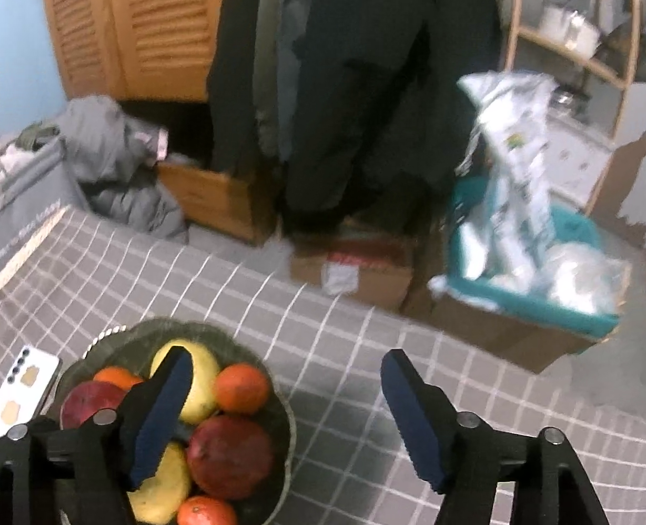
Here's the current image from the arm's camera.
camera depth of the surface at 417,347 (m): 0.310
sensor-to-surface at 380,193 distance (m): 0.597
line length the surface at 186,495 to the surface at 417,347 (m): 0.252
more distant: the surface at 230,291 or the surface at 186,495: surface at 230,291
farther of the surface at 464,301 and the surface at 257,432: surface at 464,301
